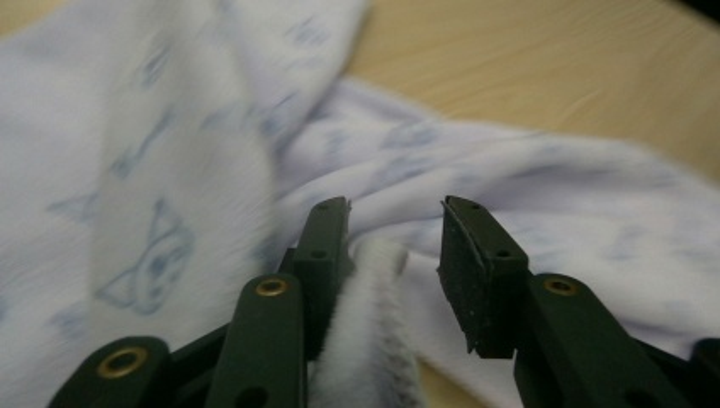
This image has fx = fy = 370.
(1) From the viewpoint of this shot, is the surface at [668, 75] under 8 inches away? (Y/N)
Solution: N
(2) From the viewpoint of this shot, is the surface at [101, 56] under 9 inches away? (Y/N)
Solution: Y
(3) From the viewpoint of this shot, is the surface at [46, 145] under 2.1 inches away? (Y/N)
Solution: N
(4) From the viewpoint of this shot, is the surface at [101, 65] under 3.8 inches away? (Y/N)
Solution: N
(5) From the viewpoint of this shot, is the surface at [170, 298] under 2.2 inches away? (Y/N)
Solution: N
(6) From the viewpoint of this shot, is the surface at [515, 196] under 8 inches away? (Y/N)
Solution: Y
